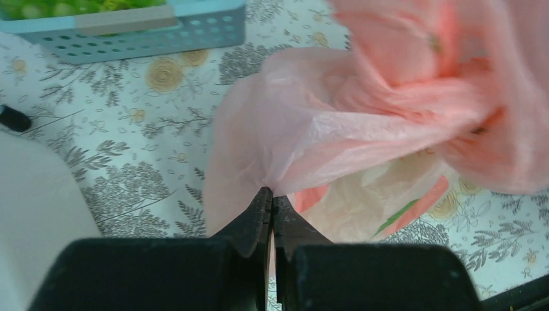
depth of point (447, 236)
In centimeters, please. About 29.0 centimeters
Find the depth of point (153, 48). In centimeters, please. About 28.7 centimeters
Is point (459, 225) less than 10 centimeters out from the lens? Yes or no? No
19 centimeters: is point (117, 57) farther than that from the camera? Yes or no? Yes
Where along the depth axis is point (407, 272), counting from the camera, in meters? About 0.031 meters
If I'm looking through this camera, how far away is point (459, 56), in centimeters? About 11.2 centimeters
